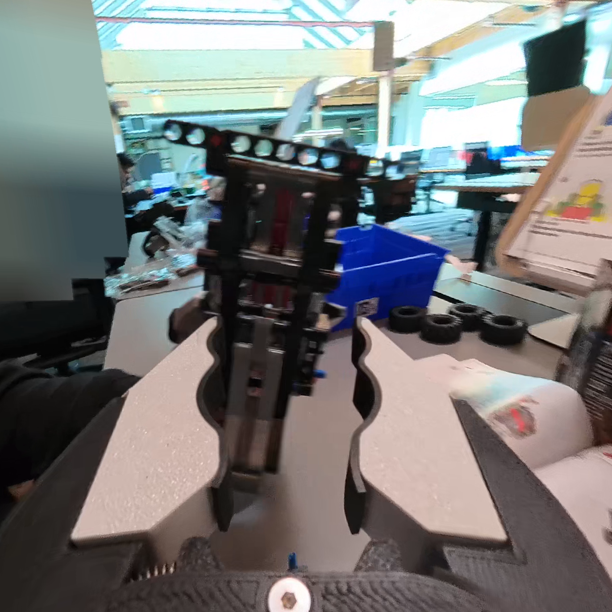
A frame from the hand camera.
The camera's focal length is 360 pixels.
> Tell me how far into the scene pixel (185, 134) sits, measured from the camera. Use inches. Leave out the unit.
5.3
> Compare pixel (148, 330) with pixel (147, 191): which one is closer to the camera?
pixel (148, 330)
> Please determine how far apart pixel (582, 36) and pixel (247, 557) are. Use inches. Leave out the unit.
83.3
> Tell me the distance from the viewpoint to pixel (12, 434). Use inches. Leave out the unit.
12.5
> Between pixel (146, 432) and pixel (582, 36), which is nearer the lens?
pixel (146, 432)
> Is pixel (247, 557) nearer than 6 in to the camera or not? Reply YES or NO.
NO
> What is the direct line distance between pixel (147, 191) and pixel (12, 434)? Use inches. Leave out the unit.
141.2
